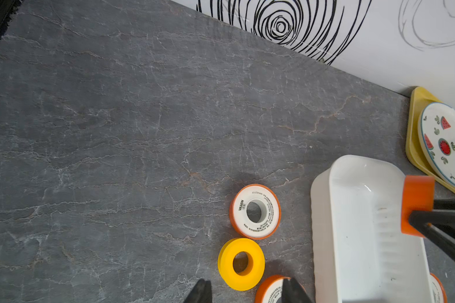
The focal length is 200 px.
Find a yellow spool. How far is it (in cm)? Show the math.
Position in the image: (241, 281)
Endpoints: (218, 264), (264, 264)
Span in pixels = 264 - 218 = 46 px
Actual span: about 6.0 cm
Depth = focal length * actual span / span in pixels = 200 * 6.0 / 46 = 26.1 cm
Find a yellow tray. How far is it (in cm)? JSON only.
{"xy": [421, 97], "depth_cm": 48.2}
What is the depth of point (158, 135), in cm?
27.8
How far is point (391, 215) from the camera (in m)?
0.329
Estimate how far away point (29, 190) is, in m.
0.219
